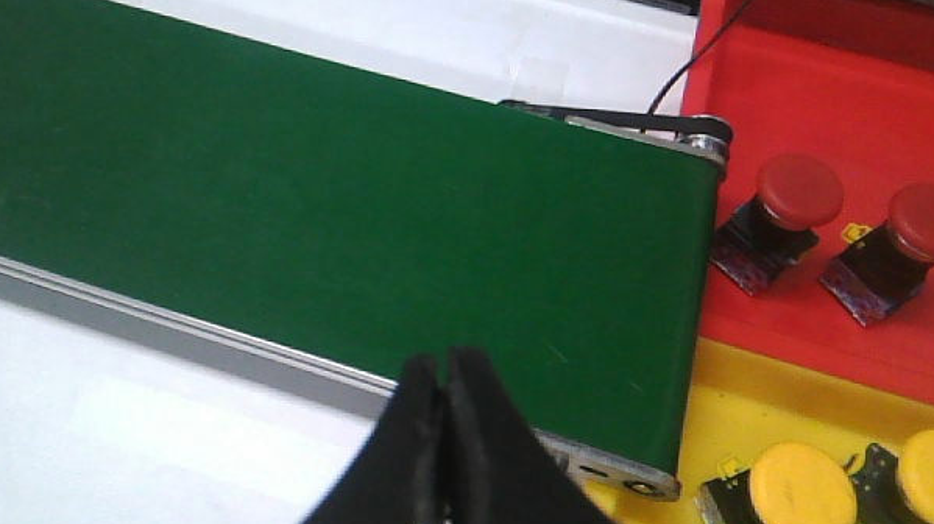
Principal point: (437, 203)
<question>Provide the 3D position vector of the yellow button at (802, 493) in the camera's frame, axes x right, y down, z forward, in cm.</question>
<answer>(13.2, 10.5, 28.1)</answer>
